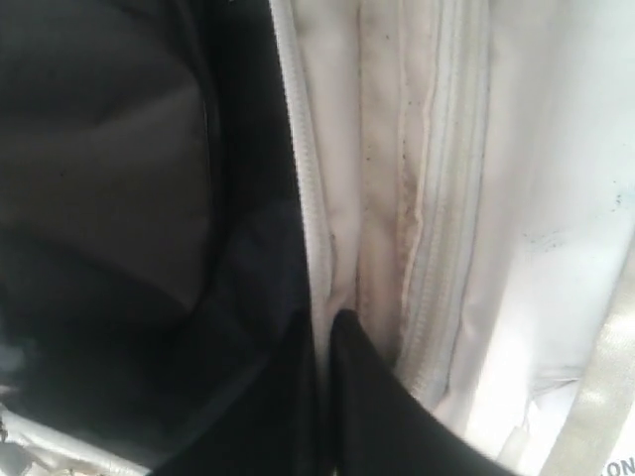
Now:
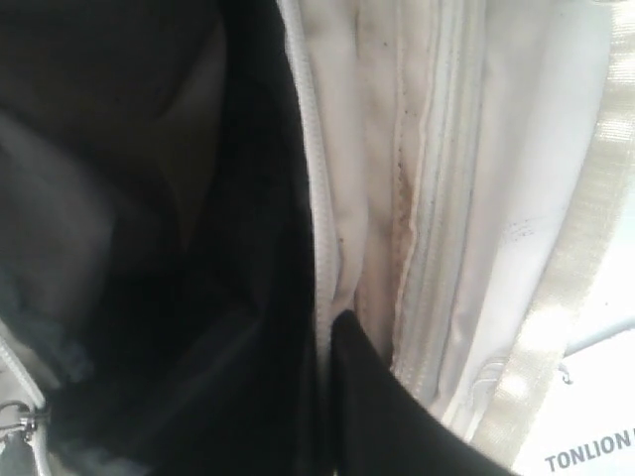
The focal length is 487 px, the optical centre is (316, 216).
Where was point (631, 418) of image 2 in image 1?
out of view
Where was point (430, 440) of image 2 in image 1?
on the gripper
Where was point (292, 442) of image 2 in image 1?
on the gripper
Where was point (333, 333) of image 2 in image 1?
on the gripper
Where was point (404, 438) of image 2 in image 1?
on the gripper
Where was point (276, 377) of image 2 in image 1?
on the gripper
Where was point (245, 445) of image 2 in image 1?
on the gripper
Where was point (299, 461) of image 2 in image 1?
on the gripper
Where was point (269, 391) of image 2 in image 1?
on the gripper
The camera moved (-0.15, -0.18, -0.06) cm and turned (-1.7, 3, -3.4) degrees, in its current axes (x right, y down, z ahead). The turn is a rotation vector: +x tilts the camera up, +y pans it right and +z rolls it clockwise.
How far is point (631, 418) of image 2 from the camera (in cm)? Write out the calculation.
In image 1: out of view, so can't triangulate
Depth ~ 18.4 cm
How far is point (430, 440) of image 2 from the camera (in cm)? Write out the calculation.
In image 1: it moves with the camera, so can't triangulate
Depth ~ 6.7 cm
